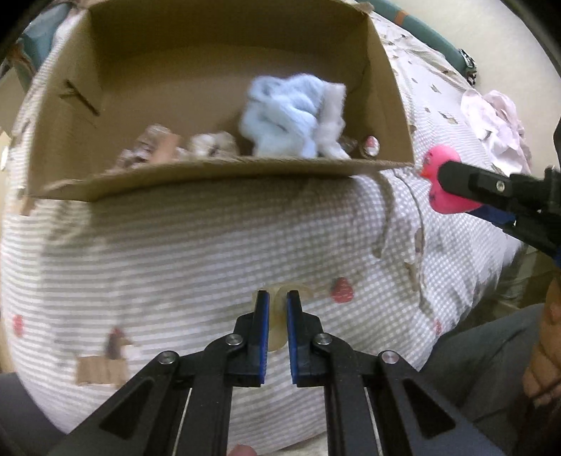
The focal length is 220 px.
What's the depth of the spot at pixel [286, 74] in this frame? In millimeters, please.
I'd say 216 millimeters.
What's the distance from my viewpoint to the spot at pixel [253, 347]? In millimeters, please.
Roughly 76 millimeters from the viewpoint.
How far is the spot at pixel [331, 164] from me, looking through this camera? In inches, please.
About 5.3 inches from the camera.
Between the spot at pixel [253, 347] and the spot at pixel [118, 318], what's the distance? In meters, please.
roughly 0.129 meters
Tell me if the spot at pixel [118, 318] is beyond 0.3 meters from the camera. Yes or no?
no
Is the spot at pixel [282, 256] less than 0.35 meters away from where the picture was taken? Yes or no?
yes
